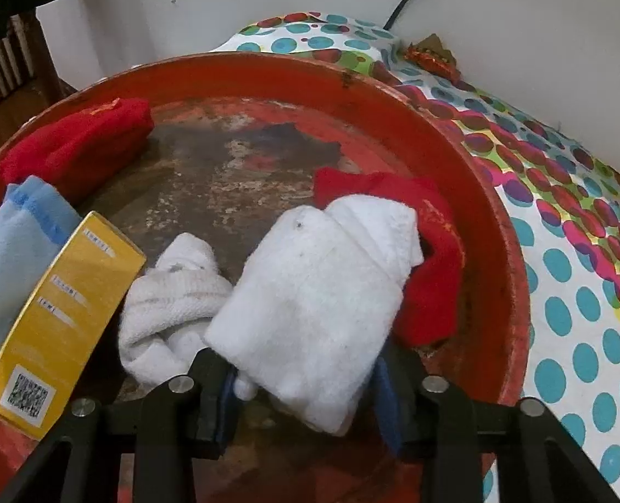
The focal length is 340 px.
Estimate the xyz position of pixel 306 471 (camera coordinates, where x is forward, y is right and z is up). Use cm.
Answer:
(11.0, -0.1, -8.5)

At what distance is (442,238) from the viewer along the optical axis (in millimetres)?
114

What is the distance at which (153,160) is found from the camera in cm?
20.0

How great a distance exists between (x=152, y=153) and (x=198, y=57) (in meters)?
0.089

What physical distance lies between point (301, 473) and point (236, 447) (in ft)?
0.088

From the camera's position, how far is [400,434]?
0.067 meters

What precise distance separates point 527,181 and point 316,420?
0.759 feet

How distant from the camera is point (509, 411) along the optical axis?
0.070 m

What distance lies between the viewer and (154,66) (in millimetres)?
215

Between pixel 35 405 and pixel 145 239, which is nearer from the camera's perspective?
pixel 35 405

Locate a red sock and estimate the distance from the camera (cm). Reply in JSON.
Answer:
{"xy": [436, 295], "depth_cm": 11.5}

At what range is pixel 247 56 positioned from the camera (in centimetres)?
22.3

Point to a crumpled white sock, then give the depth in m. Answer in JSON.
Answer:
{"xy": [176, 301], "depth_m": 0.112}

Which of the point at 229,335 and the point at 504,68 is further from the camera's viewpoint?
the point at 504,68

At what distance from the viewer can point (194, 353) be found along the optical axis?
0.107 m

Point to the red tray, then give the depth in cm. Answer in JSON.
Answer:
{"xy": [472, 196], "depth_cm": 15.6}

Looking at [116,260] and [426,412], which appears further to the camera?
[116,260]

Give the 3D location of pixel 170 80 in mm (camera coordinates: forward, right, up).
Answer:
(226, -111, 135)

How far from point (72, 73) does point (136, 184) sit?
4.943 ft

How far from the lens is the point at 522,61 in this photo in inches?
9.78

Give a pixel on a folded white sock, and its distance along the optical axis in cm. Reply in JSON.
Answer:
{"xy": [318, 290], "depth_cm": 8.9}
